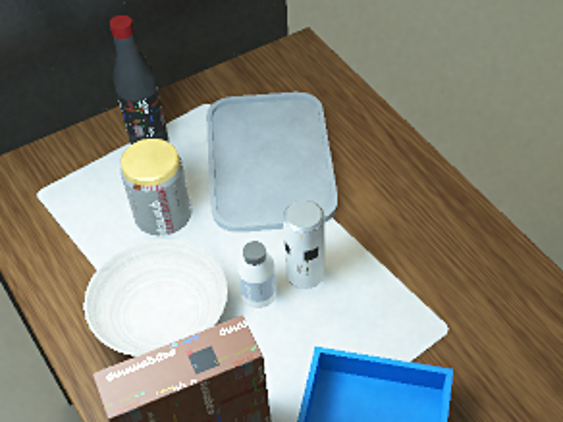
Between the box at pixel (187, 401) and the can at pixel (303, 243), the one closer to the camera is the box.
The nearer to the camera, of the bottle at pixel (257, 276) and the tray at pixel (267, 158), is the bottle.
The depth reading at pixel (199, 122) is 1345 millimetres.
